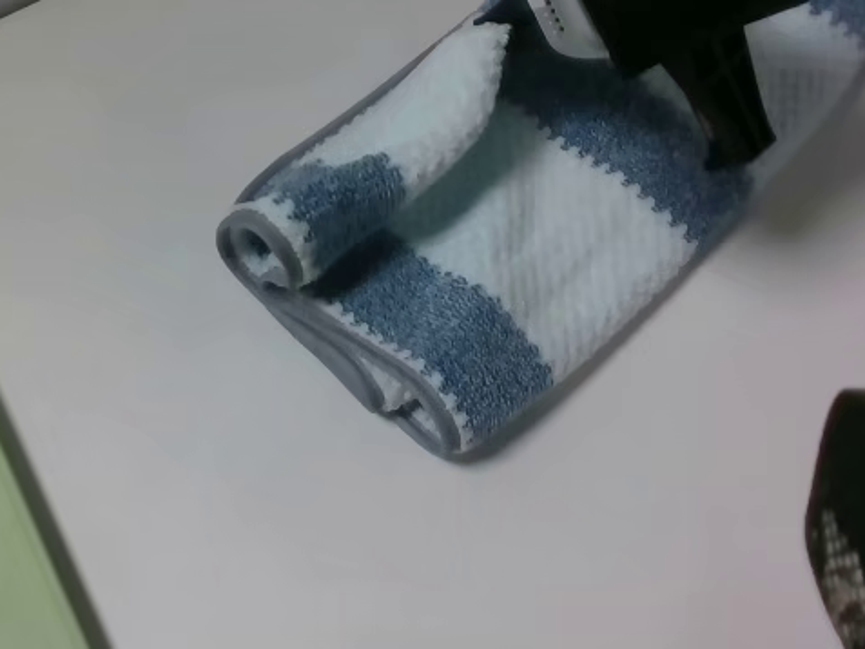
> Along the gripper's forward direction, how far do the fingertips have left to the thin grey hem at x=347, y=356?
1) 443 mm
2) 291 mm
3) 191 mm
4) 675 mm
2
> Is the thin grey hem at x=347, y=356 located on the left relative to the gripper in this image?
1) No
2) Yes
1
